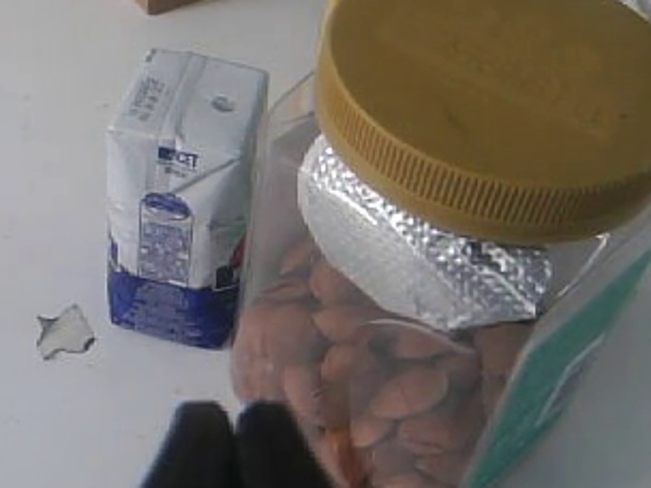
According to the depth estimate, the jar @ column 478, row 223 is 24.9cm from the camera.
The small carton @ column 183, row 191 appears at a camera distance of 32.3cm.
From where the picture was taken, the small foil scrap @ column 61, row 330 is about 37.8cm away.
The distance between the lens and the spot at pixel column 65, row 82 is 46.7cm.
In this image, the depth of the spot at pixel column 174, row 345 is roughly 38.2cm.
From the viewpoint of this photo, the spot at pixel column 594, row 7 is 28.8cm away.
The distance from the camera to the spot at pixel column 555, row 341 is 28.6cm.
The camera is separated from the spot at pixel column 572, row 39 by 27.8cm.
